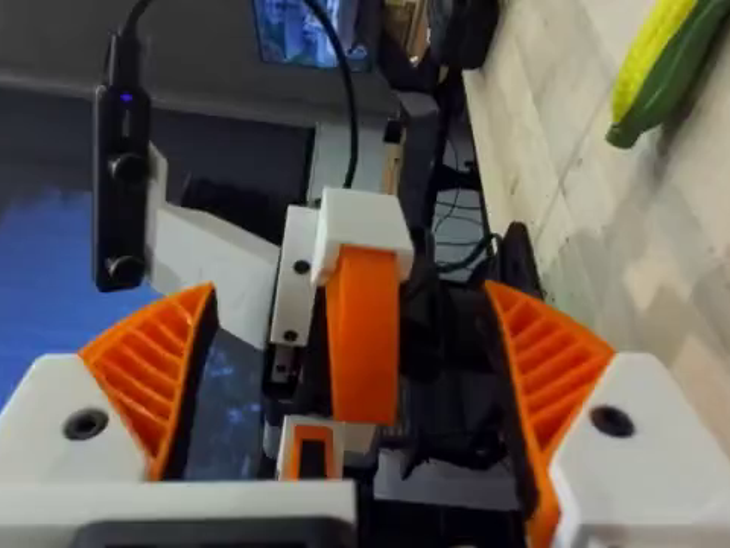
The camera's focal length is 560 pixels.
Query: The spot at pixel (209, 405) and the small white block located at (365, 227): distance in centimetres?
Result: Just about 213.3 cm.
Query: How far into the scene is the spot at pixel (692, 242), counting from the camera in centimetres?
Result: About 27.7 cm.
Query: distance from the spot at pixel (692, 242) to the spot at pixel (569, 124) in centimetres?
Result: It's about 17.4 cm.
Query: Camera distance of the small white block located at (365, 227) in centimetres?
Result: I'd say 21.6 cm.
Query: Along the viewing direction, how far away is the spot at pixel (209, 405) in centimetres?
Result: Its depth is about 218.4 cm.
